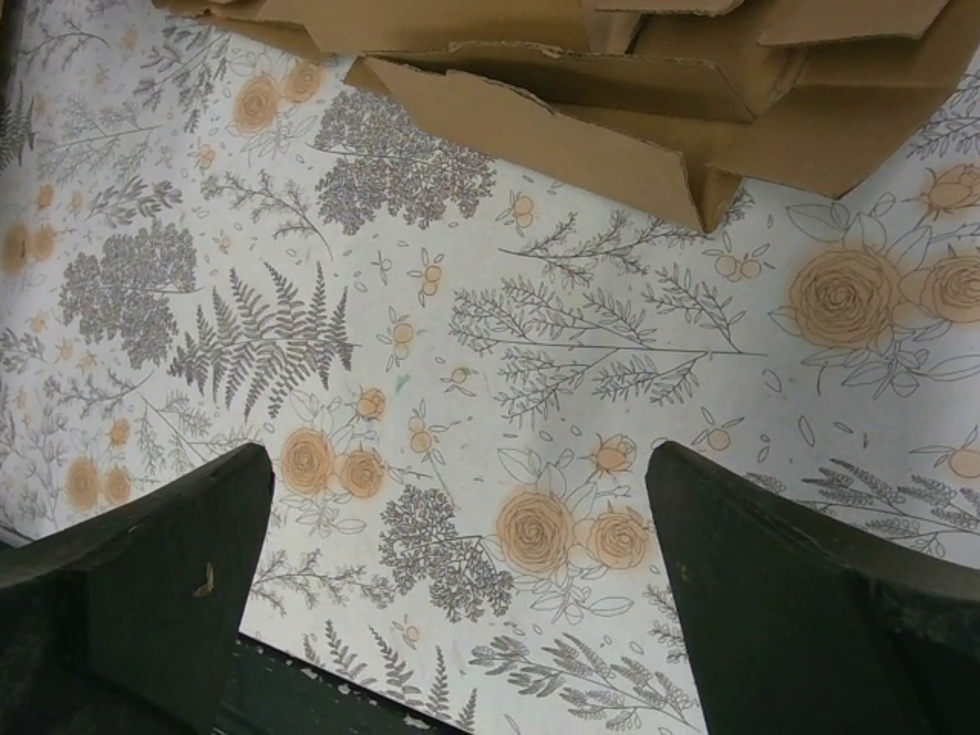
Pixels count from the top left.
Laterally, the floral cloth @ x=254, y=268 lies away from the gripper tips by 0.13 meters to the left.
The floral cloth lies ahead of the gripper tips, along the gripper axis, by 0.24 meters.
